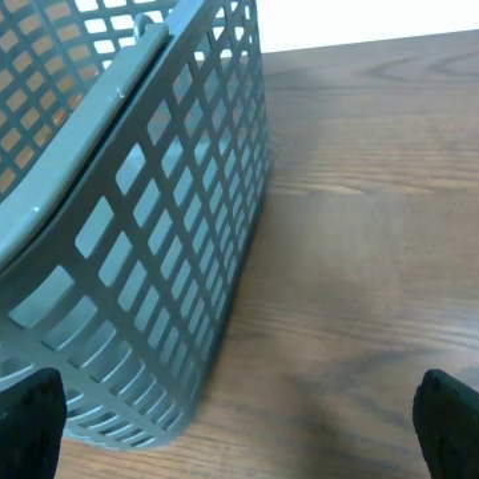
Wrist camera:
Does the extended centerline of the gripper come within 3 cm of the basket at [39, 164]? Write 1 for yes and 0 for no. 0
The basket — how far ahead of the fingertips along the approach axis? Counting only the direction the gripper points, the basket is ahead of the jaw tips by 7 cm.
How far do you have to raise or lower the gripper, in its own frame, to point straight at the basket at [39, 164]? The up/down move of the end effector in its own frame that lines it up with the basket at [39, 164] is 3 cm up.
